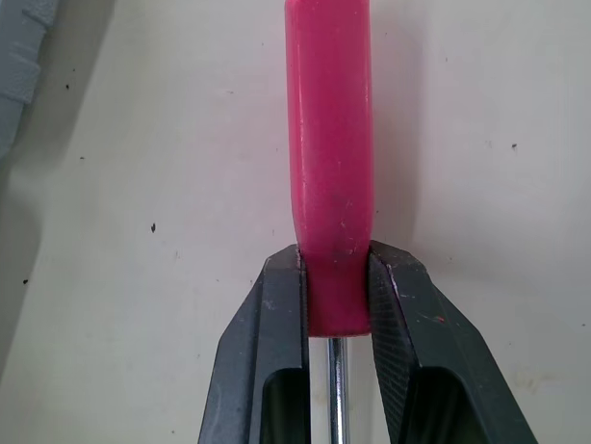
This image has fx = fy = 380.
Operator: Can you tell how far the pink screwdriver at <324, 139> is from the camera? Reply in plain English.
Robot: Approximately 3.4 inches.
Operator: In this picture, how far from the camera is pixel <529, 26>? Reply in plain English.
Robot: Close to 3.9 inches.
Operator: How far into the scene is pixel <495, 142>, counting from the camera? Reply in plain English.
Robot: It's about 3.9 inches away.
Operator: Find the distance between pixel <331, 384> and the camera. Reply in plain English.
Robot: Its depth is about 3.8 inches.
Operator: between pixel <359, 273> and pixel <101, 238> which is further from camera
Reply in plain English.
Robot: That's pixel <101, 238>.
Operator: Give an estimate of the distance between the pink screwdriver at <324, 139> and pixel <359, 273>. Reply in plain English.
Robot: About 1.3 inches apart.
